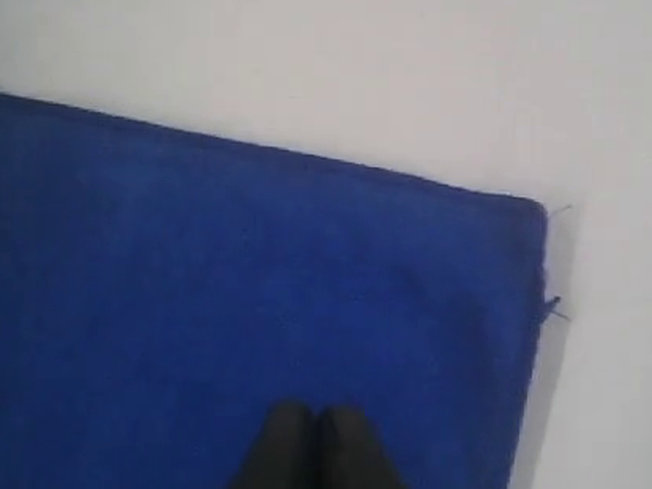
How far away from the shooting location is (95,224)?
0.887 ft

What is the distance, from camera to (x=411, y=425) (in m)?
0.240

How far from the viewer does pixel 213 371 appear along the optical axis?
24.7cm

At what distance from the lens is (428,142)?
26.8cm

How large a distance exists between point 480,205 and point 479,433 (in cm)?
7.4

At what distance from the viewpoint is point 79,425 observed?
24.7 centimetres

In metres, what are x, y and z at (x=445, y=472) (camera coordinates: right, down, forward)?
(0.036, 0.069, 0.236)

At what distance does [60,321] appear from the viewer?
0.842 ft

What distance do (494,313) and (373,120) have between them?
7.9cm

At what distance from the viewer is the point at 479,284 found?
0.827 feet

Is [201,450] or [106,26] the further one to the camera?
[106,26]

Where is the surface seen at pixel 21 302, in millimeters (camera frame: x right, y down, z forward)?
(-102, 19, 261)

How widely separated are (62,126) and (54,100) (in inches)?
0.47

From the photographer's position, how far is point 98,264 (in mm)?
264

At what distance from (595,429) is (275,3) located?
18.4cm

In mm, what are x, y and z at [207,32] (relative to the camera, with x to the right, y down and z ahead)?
(-44, -78, 288)

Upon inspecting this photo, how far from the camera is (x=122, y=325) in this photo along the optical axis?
0.835 ft

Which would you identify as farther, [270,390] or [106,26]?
[106,26]

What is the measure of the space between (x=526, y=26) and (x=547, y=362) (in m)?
0.117
